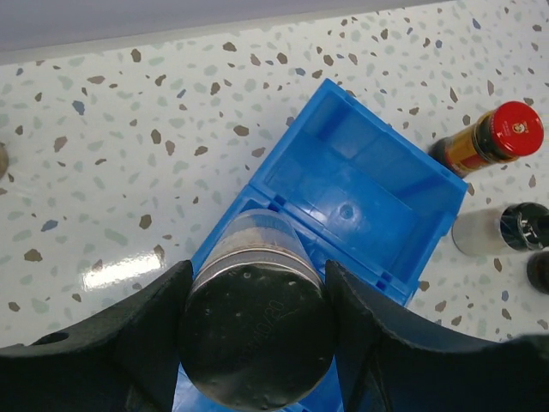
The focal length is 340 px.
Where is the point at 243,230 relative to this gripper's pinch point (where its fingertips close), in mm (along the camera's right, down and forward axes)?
(-11, -13, 22)

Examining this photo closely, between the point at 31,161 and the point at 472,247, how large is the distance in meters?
0.58

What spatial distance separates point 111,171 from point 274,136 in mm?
218

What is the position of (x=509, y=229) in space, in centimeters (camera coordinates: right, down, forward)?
(27.3, 2.5, 39.3)

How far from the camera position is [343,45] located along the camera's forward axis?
0.51 m

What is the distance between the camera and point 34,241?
1.282 ft

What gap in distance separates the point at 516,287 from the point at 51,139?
2.215 feet

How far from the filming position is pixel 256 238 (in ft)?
0.48

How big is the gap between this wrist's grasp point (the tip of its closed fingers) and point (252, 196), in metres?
0.19

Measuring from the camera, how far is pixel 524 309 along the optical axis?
0.49 meters

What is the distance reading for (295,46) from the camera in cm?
49.6

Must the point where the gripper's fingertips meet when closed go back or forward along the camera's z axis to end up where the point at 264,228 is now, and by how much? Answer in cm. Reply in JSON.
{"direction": "forward", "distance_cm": 2.6}

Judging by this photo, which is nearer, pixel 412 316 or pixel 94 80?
pixel 412 316

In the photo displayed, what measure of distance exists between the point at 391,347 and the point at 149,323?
0.06 m

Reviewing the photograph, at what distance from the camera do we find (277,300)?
0.11 metres

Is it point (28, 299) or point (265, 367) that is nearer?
point (265, 367)

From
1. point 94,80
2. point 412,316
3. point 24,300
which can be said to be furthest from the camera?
point 94,80

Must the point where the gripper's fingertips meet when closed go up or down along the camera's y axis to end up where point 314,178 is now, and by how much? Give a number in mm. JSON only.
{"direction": "up", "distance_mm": 66}

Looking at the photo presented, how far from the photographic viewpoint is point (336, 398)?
378mm

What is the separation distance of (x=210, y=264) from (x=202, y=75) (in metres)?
0.40

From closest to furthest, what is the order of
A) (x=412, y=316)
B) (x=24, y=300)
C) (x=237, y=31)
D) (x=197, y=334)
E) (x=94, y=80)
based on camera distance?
1. (x=412, y=316)
2. (x=197, y=334)
3. (x=24, y=300)
4. (x=94, y=80)
5. (x=237, y=31)

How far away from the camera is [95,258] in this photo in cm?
40.0

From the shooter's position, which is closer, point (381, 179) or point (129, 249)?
point (129, 249)

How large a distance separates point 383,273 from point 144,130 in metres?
0.34

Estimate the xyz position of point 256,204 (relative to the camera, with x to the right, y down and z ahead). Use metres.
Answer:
(-0.023, -0.004, 0.333)

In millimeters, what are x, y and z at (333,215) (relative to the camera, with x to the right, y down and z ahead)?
(73, 9, 459)

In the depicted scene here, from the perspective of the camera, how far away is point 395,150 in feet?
1.27
